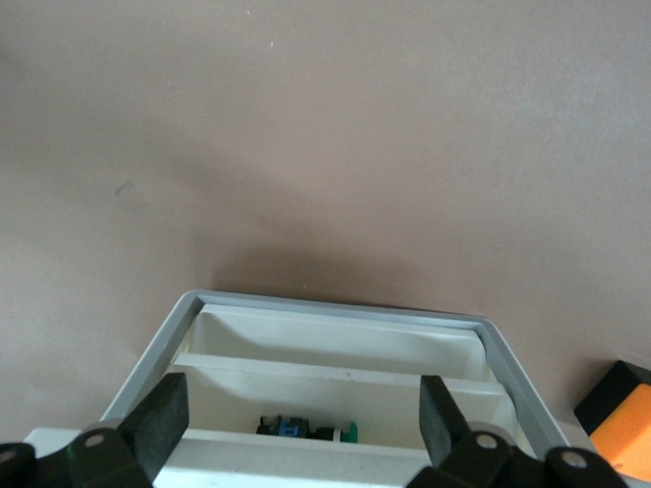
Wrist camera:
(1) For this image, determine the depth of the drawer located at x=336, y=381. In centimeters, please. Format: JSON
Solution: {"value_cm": 29.0}
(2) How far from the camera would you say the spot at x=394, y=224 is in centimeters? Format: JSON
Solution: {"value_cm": 33.5}
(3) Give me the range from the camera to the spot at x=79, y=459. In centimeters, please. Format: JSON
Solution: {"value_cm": 9.9}
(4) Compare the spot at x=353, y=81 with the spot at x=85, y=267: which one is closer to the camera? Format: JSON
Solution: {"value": "spot at x=353, y=81"}
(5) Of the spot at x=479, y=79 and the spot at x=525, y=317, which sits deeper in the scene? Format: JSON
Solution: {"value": "spot at x=525, y=317"}
